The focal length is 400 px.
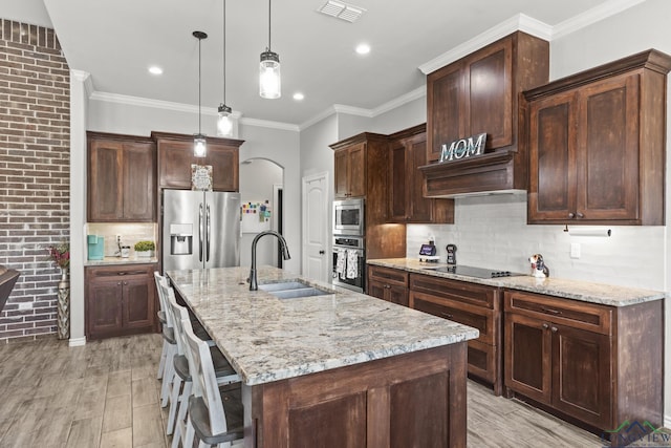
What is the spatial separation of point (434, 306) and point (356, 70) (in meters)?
2.55

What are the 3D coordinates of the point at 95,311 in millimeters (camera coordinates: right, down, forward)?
(-2751, 999, 4539)

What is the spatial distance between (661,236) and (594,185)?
0.52 meters

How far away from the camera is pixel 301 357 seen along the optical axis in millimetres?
1337

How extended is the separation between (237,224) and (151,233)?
1210mm

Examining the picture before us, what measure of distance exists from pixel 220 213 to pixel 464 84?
3.27 metres

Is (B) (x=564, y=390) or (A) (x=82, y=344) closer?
(B) (x=564, y=390)

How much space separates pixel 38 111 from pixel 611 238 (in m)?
5.92

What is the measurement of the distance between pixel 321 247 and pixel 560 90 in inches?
147

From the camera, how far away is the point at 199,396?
1.80m

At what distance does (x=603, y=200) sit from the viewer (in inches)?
104

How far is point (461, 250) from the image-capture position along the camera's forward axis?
13.9ft

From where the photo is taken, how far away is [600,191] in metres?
2.66

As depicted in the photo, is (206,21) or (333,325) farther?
(206,21)

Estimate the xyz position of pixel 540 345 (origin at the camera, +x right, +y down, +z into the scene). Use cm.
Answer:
(144, 86, 278)

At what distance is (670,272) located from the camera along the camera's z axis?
257 centimetres

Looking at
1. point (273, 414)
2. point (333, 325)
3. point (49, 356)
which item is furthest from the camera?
point (49, 356)

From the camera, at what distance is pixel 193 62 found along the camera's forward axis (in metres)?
4.02

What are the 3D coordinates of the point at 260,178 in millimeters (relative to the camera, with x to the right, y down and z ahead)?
(-1572, -945, 8289)

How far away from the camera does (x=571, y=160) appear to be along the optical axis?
9.23 feet

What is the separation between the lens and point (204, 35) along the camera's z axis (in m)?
3.43

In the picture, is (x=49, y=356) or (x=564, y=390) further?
(x=49, y=356)

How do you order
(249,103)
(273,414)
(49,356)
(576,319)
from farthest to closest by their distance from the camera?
(249,103) > (49,356) > (576,319) > (273,414)
